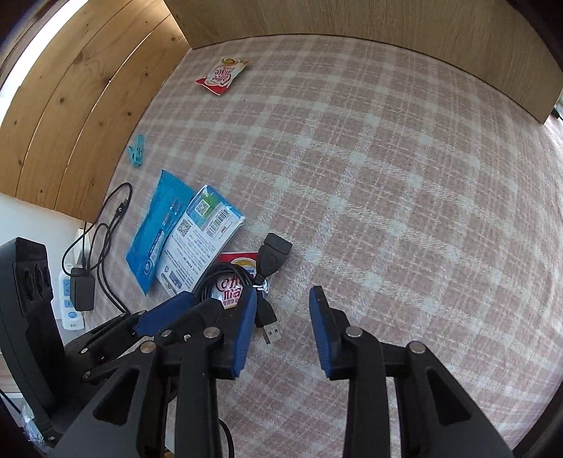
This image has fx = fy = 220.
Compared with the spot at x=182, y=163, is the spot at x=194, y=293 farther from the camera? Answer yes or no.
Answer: No
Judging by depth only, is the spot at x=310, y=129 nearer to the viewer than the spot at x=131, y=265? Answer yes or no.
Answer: Yes
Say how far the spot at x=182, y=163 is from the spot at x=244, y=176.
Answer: Approximately 91 mm
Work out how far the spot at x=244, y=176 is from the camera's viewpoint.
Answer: Approximately 189 mm
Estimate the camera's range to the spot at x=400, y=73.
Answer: Approximately 153 mm
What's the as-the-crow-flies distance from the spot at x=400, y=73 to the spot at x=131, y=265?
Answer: Approximately 376 mm
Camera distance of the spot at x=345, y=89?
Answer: Approximately 170 mm
